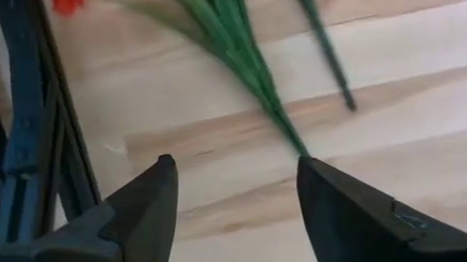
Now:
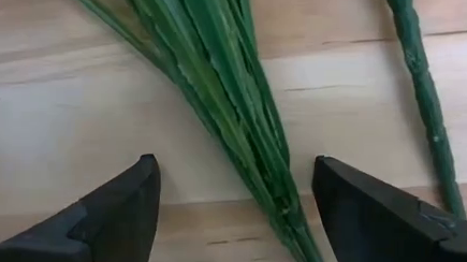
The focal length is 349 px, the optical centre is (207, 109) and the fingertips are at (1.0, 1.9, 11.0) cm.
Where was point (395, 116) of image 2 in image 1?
[318, 61]
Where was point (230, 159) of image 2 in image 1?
[248, 90]
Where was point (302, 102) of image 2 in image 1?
[277, 60]
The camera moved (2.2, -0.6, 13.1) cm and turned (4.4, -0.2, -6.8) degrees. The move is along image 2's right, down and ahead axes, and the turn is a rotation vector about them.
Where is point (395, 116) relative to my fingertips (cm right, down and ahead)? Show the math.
In image 1: (318, 61)
Lens distortion: small
With the camera's turn undone = (318, 61) rotated by (-4.4, 0.2, 6.8) degrees = (322, 101)
Shift in x = 322 - 395 = -73 px
Pixels from centre = 322 - 207 = 115 px
Depth = (focal length · move right - pixels from centre · move ahead) / shift = (349 · 2.2 - 115 · 13.1) / (-73) = (767.8 - 1506.5) / (-73) = -738.7 / (-73) = 10.1 cm
Right of the camera = (x - centre x) · depth / focal length = (395 - 207) · 10.1 / 349 = 5.4 cm
Down from the camera = (y - centre y) · depth / focal length = (116 - 109) · 10.1 / 349 = 0.2 cm
Offset = (right, down, depth) - fingertips = (5.4, 0.2, 10.1) - (1.0, 1.9, 11.0) = (4.4, -1.7, -0.9) cm
Would closing now pinch that exact spot? no
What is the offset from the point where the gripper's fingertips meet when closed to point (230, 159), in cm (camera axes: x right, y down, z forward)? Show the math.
In image 1: (248, 90)
Lens distortion: small
With the camera's turn undone = (248, 90) rotated by (-4.4, 0.2, 6.8) degrees = (250, 122)
Shift in y = 122 - 159 = -37 px
Pixels from centre = 122 - 109 = 13 px
Depth = (focal length · move down - pixels from centre · move ahead) / shift = (349 · (-0.6) - 13 · 13.1) / (-37) = (-209.4 - 170.3) / (-37) = -379.7 / (-37) = 10.3 cm
Right of the camera = (x - centre x) · depth / focal length = (230 - 207) · 10.3 / 349 = 0.7 cm
Down from the camera = (y - centre y) · depth / focal length = (159 - 109) · 10.3 / 349 = 1.5 cm
Offset = (right, down, depth) - fingertips = (0.7, 1.5, 10.3) - (1.0, 1.9, 11.0) = (-0.3, -0.4, -0.7) cm
Would closing now pinch that exact spot? yes
